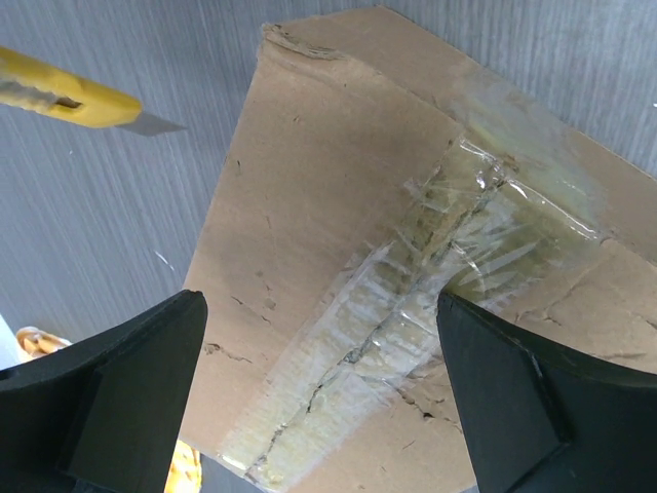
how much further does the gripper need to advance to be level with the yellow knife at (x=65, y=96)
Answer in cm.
4.0 cm
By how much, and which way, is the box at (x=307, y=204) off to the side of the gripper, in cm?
left 0.4 cm
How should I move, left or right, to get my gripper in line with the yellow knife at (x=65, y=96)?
left
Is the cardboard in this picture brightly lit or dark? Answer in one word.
Bright
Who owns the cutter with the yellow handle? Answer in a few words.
Can't tell from the photo.
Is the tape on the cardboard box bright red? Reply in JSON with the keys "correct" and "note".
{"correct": false, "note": "The tape on the box is clear and slightly yellowish, not bright red."}
